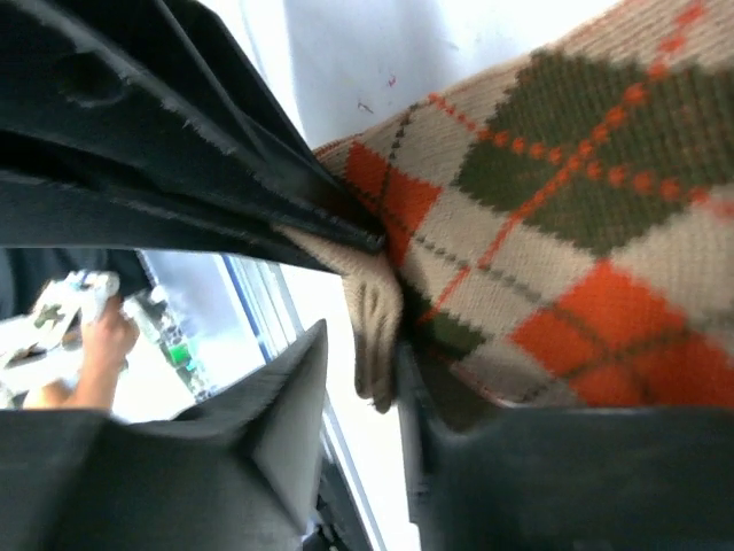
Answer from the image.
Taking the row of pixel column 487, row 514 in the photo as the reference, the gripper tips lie above it.
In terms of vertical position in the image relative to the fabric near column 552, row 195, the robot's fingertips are further down.
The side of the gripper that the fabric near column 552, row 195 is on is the right.
